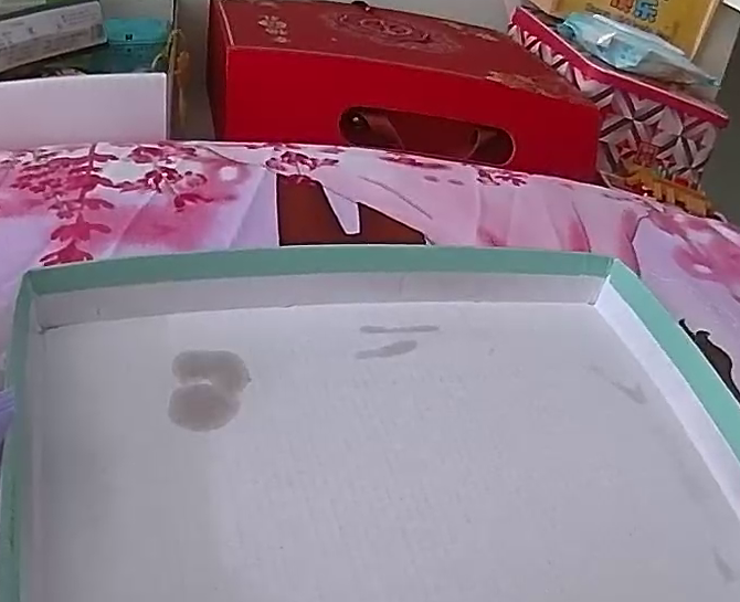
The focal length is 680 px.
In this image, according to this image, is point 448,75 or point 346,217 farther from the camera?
point 448,75

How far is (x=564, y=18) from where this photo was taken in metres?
0.689

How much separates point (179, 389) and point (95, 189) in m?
0.177

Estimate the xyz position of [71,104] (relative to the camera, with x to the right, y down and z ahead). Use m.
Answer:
(-0.195, -0.149, 0.434)

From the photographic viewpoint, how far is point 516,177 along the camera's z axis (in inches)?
19.18

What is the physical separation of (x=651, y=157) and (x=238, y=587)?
0.664 metres

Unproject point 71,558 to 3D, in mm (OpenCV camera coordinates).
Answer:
(-92, 78, 184)

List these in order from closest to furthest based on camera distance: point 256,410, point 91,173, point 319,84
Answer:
point 256,410 < point 91,173 < point 319,84

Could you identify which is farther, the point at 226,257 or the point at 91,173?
the point at 91,173

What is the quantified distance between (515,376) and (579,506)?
7.0cm

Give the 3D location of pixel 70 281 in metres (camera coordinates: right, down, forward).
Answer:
(-0.121, -0.012, 0.262)

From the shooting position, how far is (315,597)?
193mm

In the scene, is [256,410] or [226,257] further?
[226,257]

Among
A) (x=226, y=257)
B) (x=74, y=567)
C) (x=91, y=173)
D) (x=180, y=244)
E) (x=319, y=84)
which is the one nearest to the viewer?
(x=74, y=567)

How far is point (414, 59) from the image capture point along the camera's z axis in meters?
0.565

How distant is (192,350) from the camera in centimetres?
27.2

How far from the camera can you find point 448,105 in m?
0.559

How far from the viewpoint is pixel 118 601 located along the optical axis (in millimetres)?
177

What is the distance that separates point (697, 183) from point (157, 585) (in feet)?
2.263

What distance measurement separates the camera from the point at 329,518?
0.218m

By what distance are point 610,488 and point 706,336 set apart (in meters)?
0.166

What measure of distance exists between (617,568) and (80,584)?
189 mm

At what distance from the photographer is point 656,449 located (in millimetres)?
285
